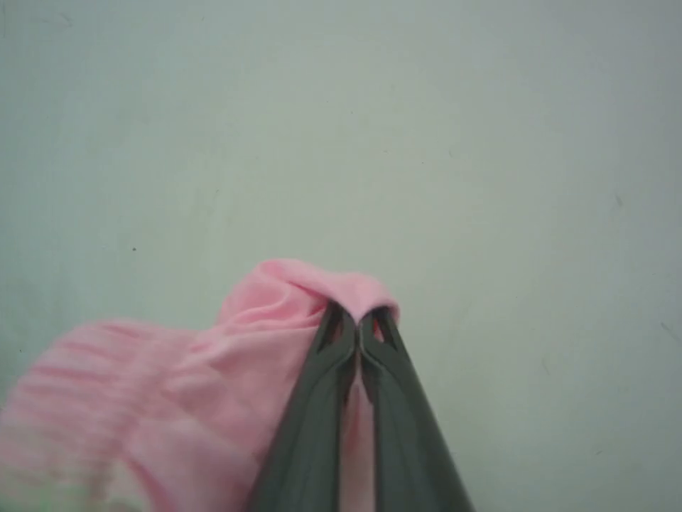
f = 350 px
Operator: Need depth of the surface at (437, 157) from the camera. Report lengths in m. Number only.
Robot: 0.414
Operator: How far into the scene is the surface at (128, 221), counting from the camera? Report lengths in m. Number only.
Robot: 0.598
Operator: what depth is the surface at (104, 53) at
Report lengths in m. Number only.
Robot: 0.536
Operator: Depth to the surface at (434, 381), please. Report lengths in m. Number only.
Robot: 0.489
